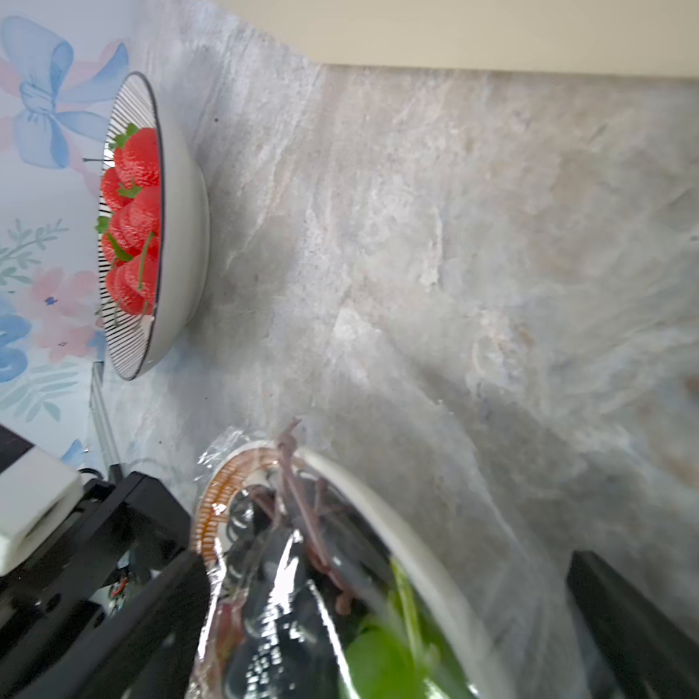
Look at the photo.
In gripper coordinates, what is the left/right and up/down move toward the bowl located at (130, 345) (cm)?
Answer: Move the gripper 21.5cm left and 5.0cm down.
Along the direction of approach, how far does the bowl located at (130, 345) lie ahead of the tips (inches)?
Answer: Still 8.6in.
